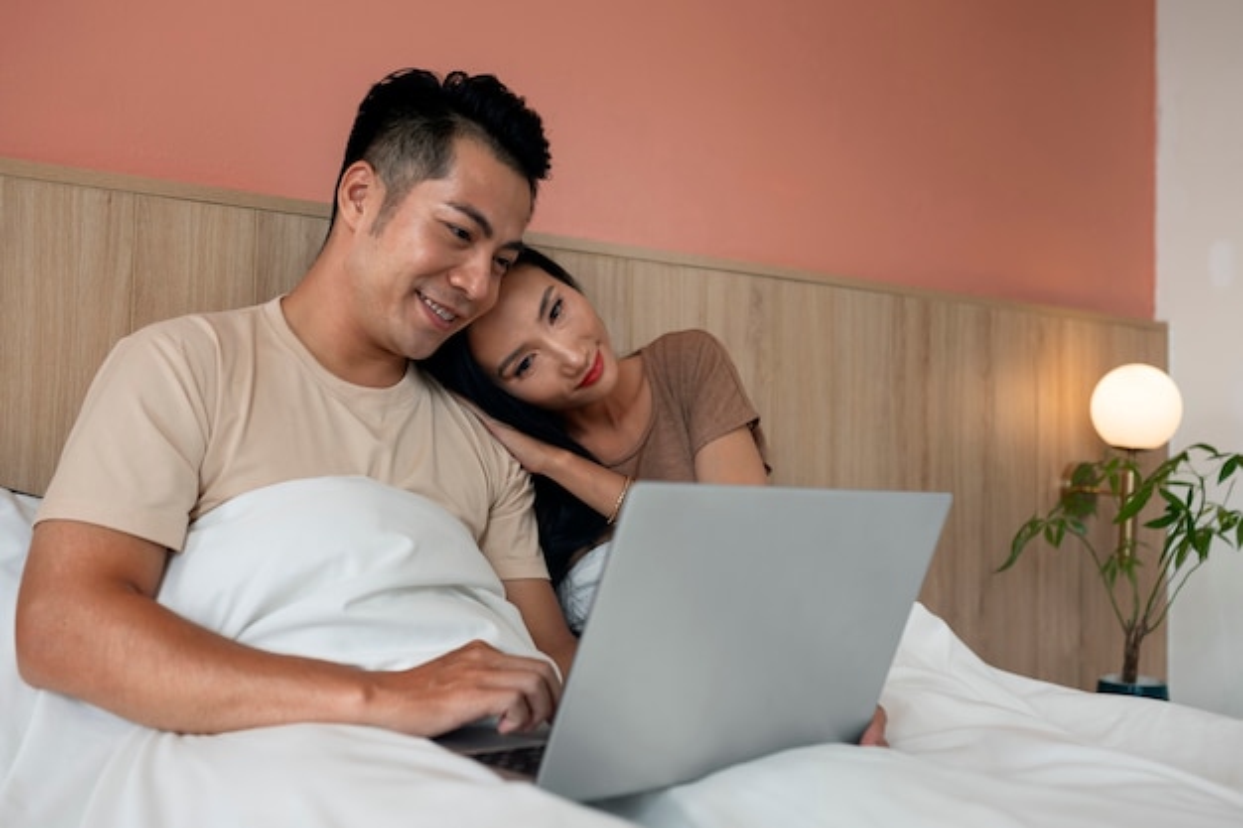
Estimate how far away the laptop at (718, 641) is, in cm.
91.4
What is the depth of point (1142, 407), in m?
2.49
